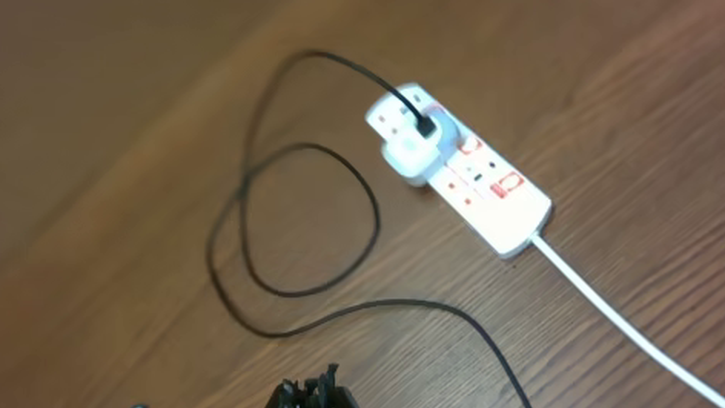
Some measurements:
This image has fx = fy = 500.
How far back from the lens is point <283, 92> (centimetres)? Around 61.2 centimeters.
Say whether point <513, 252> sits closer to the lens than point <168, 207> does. Yes.
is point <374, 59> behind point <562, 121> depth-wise Yes.
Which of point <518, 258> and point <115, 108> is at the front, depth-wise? Point <518, 258>.
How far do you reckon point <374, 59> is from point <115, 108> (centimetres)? Around 34.3 centimeters.
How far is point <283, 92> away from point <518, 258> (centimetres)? Around 33.8 centimeters.
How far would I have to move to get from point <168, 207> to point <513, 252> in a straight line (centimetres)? Around 41.6 centimeters.
